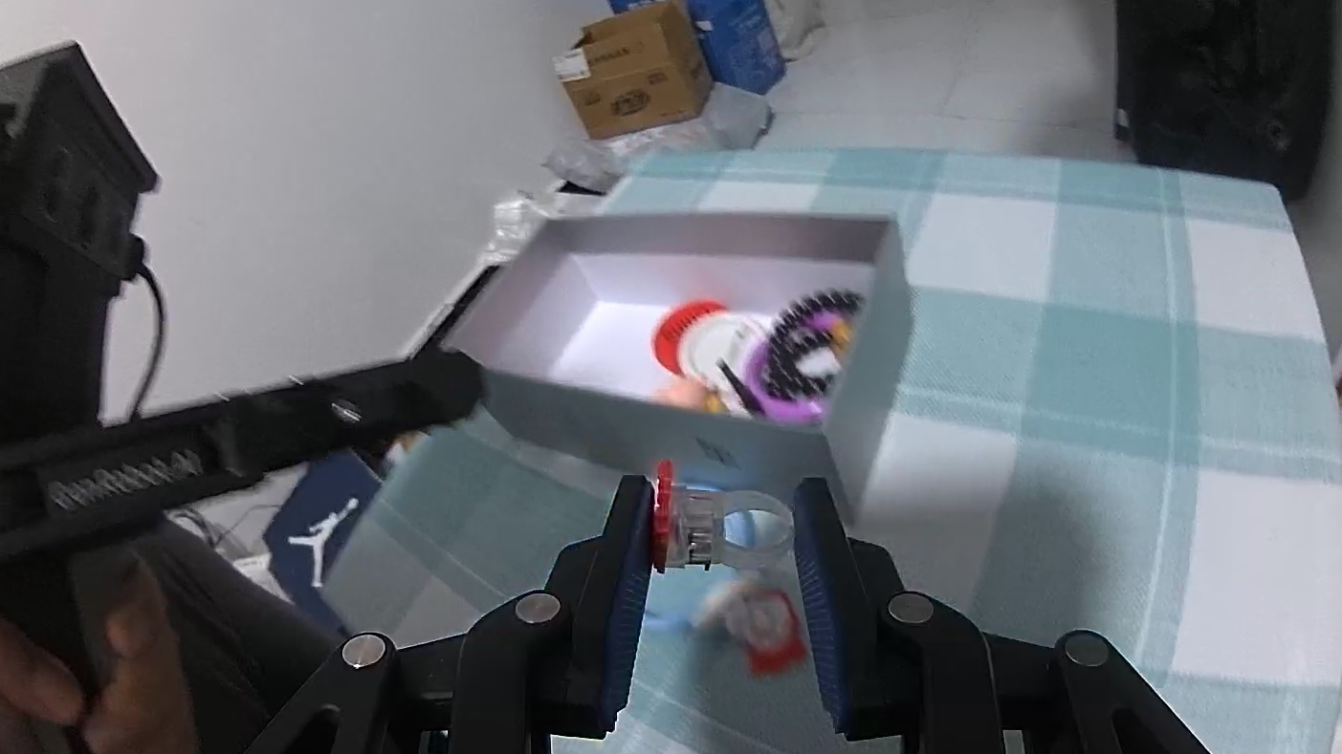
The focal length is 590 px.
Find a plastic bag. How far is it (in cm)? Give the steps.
Position in the image: (735, 117)
Edges: (553, 173), (768, 105)
Size in pixels = √((768 − 553)² + (173 − 105)²) = 225 px
Physical size ≈ 49.1 cm
Distance = focal length × physical size ÷ size in pixels = 590 × 49.1 ÷ 225 = 128.8 cm
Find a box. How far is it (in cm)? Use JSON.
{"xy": [633, 74], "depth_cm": 108.1}
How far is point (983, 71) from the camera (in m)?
1.194
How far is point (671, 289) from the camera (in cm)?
29.7
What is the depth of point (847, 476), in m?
0.182
